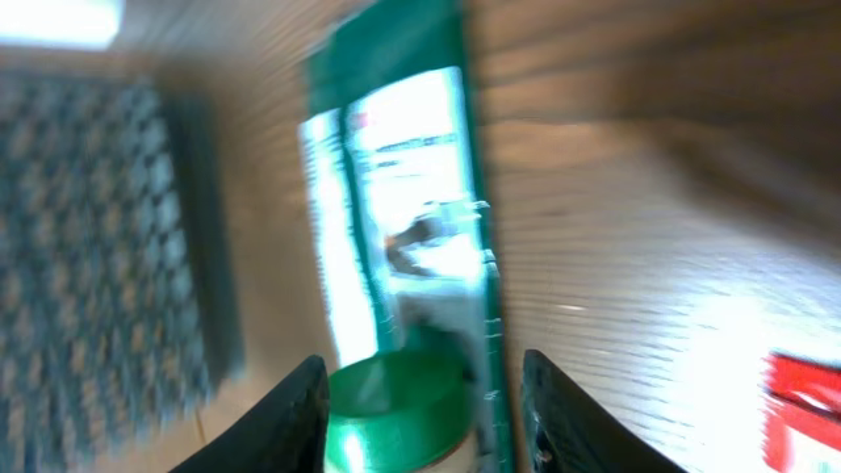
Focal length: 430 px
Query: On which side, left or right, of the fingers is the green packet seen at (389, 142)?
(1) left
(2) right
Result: 1
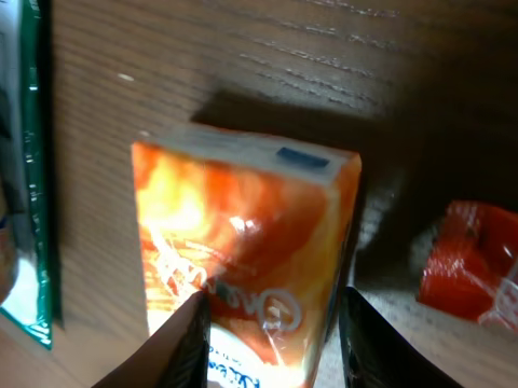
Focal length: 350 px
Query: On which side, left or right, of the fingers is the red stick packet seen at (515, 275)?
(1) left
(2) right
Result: 2
